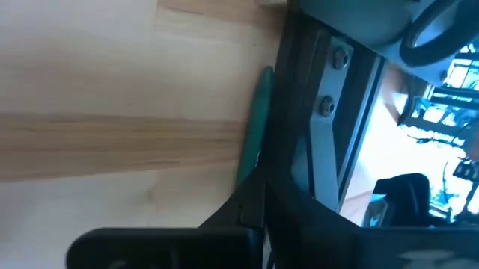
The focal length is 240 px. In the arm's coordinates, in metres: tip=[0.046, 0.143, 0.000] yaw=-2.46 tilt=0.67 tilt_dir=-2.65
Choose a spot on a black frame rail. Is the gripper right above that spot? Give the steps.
Black frame rail: at (318, 128)
Spot straight below the gripper: (244, 163)
Error right in the image ≈ 0.024 m
Error up in the image ≈ 0.020 m
Image right, in the arm's axes = (cos(yaw), sin(yaw)) = (cos(-2.46), sin(-2.46)) = (-0.777, -0.630)
Image up, in the arm's axes = (-sin(yaw), cos(yaw)) = (0.630, -0.777)
Move = error right * image right + error up * image up = 0.024 * (-0.777, -0.630) + 0.020 * (0.630, -0.777) = (-0.006, -0.031) m
Goal = tip + move = (0.046, 0.143) + (-0.006, -0.031) = (0.040, 0.112) m
Distance to move = sqrt((-0.006)^2 + (-0.031)^2) = 0.032 m
Lined up (within 0.02 m)? 0.032 >= 0.02, so no
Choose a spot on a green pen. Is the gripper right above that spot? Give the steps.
Green pen: at (253, 128)
Spot straight below the gripper: (244, 163)
Error right in the image ≈ 0.005 m
Error up in the image ≈ 0.018 m
Image right, in the arm's axes = (cos(yaw), sin(yaw)) = (cos(-2.46), sin(-2.46)) = (-0.777, -0.630)
Image up, in the arm's axes = (-sin(yaw), cos(yaw)) = (0.630, -0.777)
Move = error right * image right + error up * image up = 0.005 * (-0.777, -0.630) + 0.018 * (0.630, -0.777) = (0.007, -0.017) m
Goal = tip + move = (0.046, 0.143) + (0.007, -0.017) = (0.053, 0.126) m
Distance to move = sqrt(0.007^2 + (-0.017)^2) = 0.018 m
Lined up (within 0.02 m)? 0.018 < 0.02, so yes
